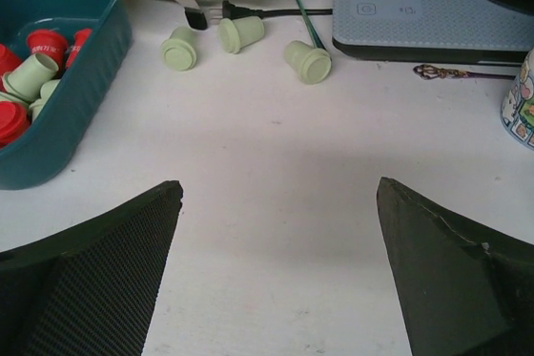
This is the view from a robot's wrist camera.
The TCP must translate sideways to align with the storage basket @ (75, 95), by 167 mm to the left.
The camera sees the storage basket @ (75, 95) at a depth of 315 mm.
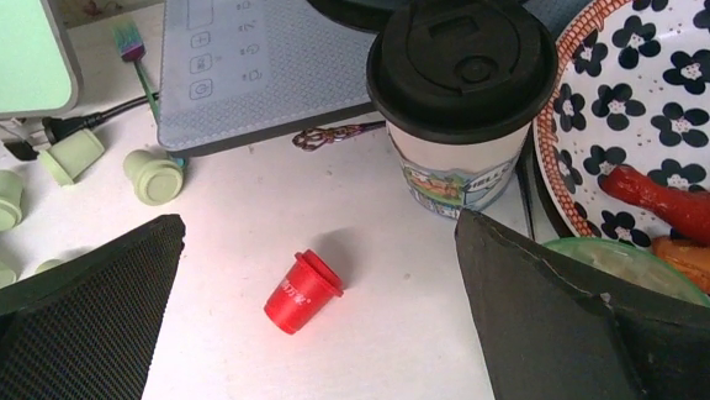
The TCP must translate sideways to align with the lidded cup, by 65 mm to the right.
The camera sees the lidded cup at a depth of 204 mm.
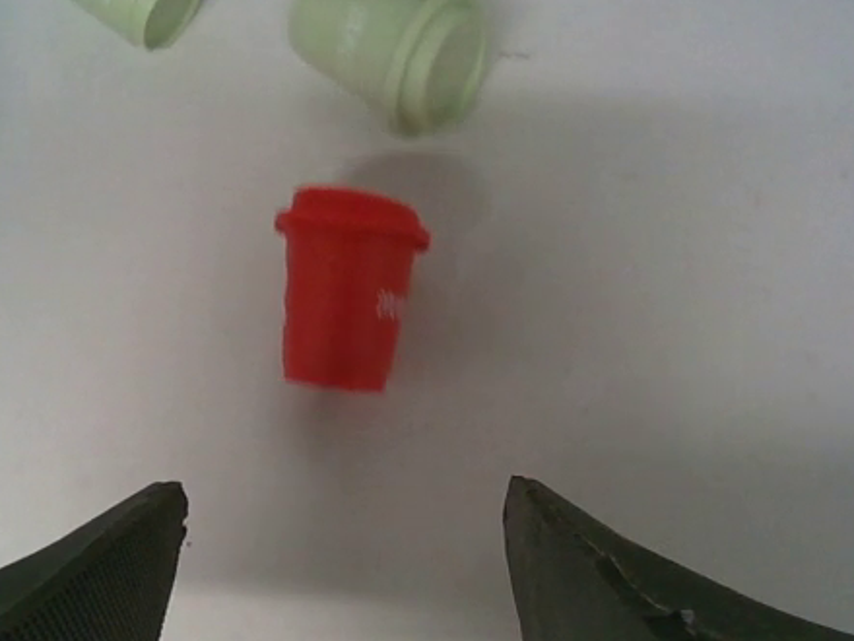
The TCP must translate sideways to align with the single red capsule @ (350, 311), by 7 mm to the right.
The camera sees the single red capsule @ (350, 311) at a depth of 168 mm.
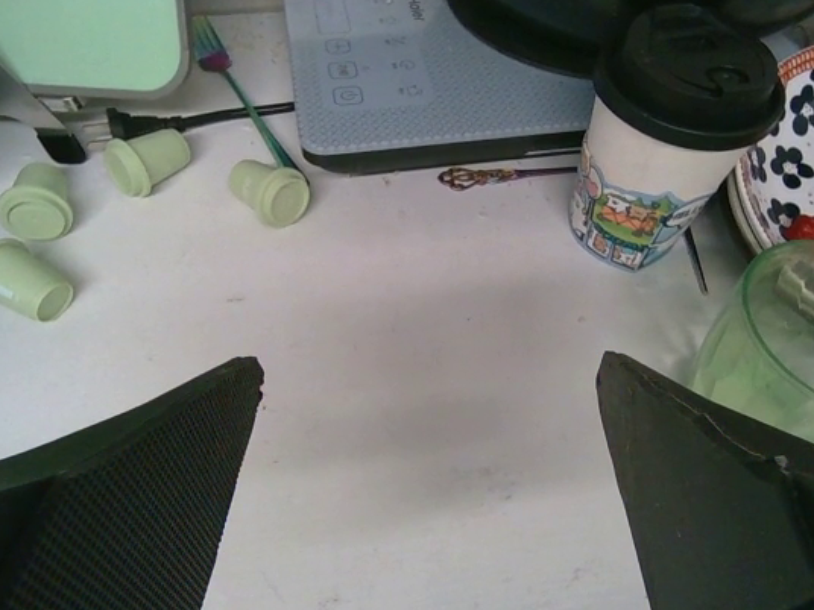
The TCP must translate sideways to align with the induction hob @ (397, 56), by 16 mm to the left.
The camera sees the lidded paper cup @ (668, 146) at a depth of 274 mm.
